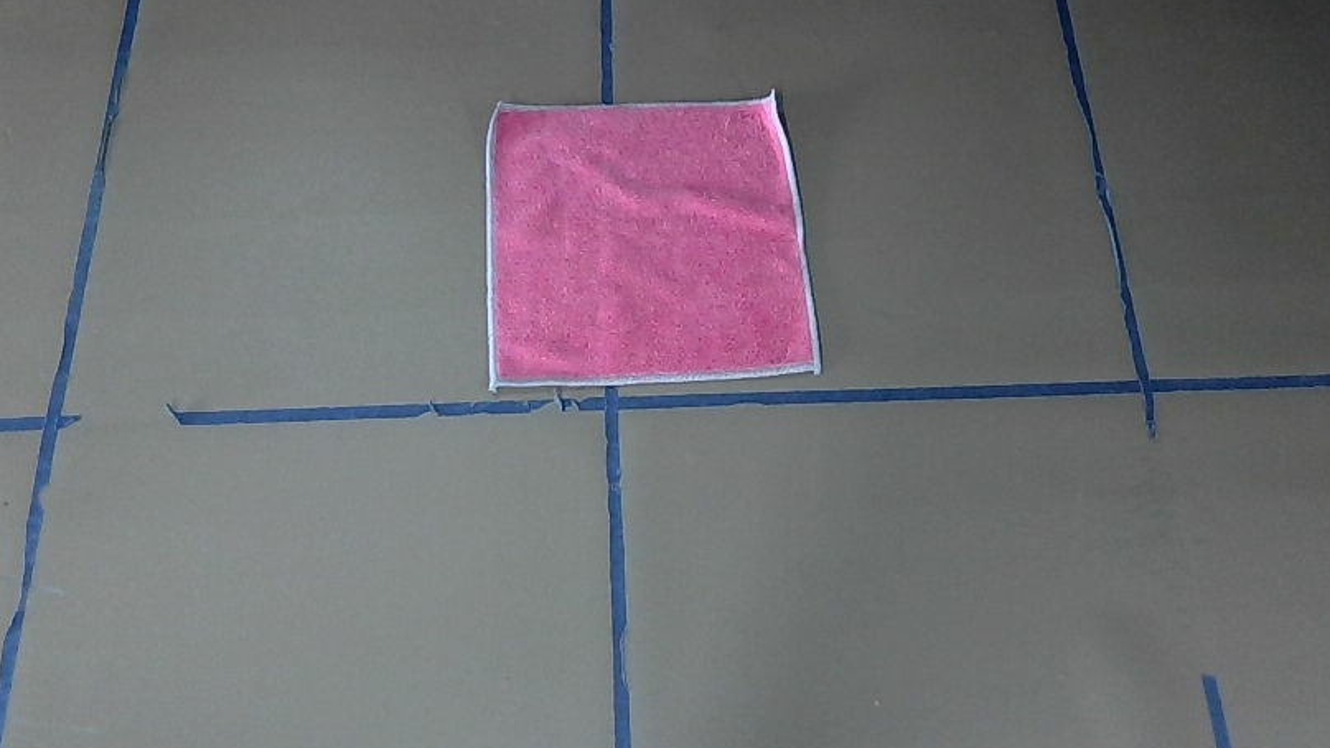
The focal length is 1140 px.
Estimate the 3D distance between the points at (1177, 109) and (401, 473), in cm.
69.7
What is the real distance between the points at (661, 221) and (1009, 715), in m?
0.429
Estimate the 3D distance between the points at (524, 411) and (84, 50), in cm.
48.4
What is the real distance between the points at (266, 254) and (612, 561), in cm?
35.6
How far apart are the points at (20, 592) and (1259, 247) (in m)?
0.948
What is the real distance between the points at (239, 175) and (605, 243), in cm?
29.2
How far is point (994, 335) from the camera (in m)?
0.869
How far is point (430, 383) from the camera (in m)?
0.836
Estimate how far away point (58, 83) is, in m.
0.922
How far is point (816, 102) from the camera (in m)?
0.949
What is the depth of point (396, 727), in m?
0.739
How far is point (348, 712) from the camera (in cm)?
74.4
